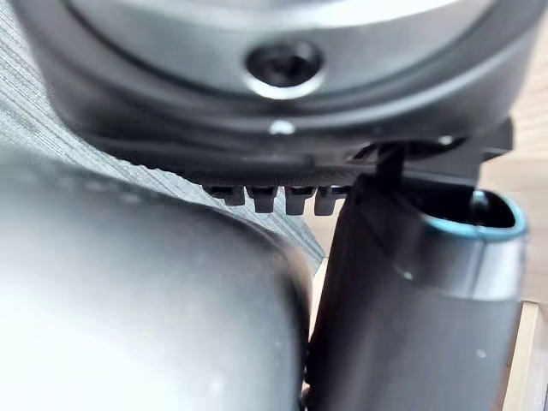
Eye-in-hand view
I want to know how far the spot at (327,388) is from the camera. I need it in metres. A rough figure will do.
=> Somewhere near 0.06 m.
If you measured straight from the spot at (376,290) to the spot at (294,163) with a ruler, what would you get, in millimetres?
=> They're about 35 mm apart.
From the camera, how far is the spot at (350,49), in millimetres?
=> The depth is 42 mm.
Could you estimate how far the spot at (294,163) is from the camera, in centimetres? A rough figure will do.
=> Depth: 6 cm.
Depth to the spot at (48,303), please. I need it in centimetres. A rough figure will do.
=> That's 4 cm.
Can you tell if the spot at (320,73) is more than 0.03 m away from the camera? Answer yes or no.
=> yes
